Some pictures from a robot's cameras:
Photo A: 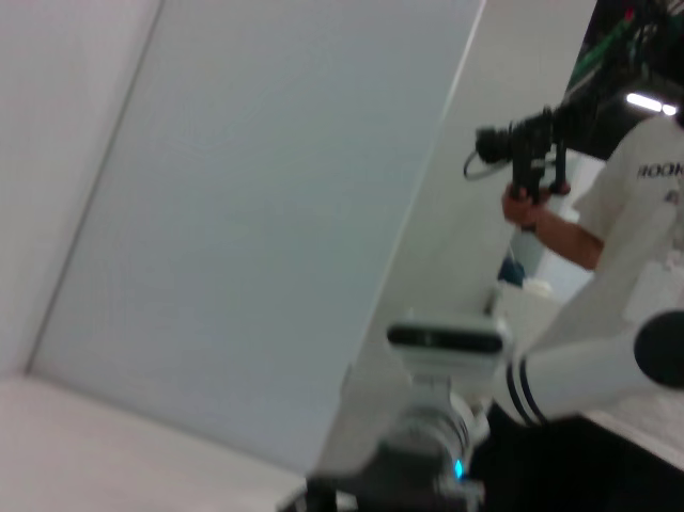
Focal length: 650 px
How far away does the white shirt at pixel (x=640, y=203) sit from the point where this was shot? 1.084 m
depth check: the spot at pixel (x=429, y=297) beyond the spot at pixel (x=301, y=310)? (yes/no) yes
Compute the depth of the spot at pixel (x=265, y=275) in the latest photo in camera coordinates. 0.849 m
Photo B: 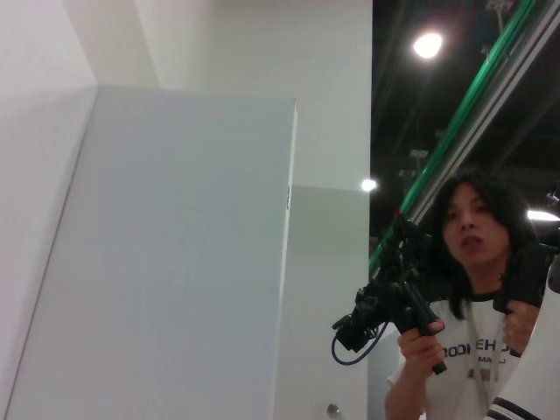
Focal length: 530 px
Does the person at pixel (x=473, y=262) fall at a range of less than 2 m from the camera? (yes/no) yes
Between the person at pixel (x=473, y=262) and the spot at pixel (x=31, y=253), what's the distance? 0.836 m
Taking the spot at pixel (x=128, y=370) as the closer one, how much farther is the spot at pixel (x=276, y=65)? 1.582 m
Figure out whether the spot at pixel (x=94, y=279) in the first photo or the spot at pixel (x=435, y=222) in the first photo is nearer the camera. the spot at pixel (x=94, y=279) in the first photo
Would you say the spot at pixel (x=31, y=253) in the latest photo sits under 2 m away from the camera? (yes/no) yes
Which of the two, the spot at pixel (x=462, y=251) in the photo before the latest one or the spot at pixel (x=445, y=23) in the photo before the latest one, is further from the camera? the spot at pixel (x=462, y=251) in the photo before the latest one
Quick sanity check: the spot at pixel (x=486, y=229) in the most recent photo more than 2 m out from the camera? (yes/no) no
